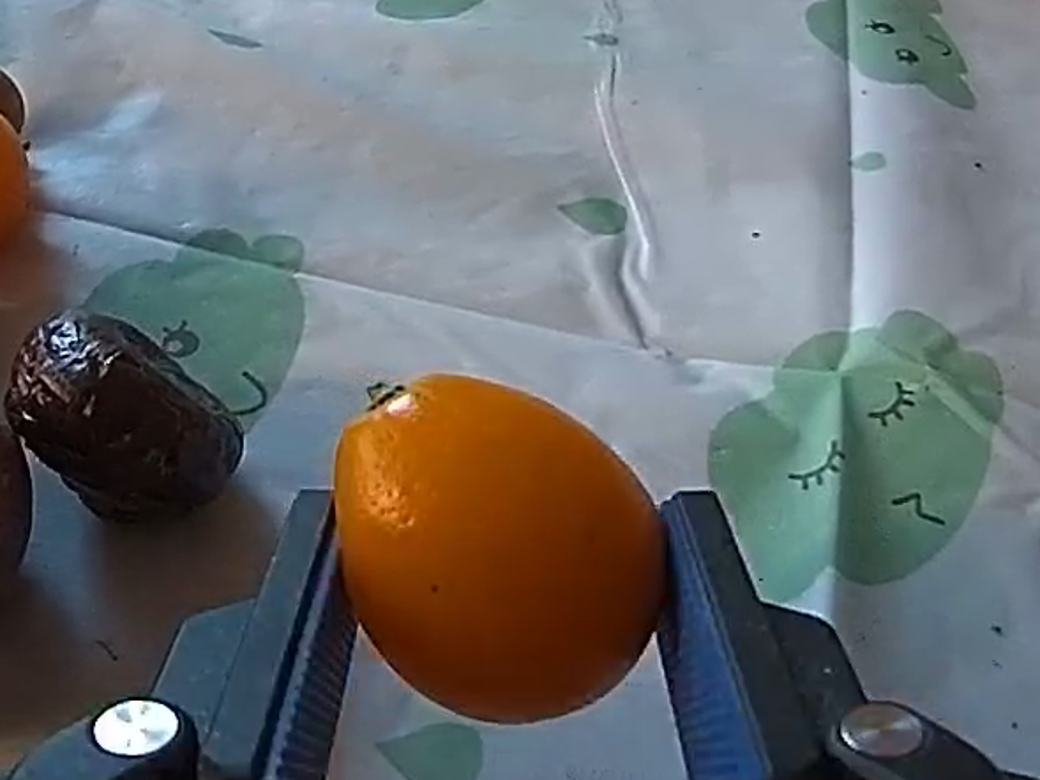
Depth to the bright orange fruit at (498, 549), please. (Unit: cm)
about 10.1cm
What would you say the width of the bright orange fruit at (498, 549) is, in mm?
about 32mm
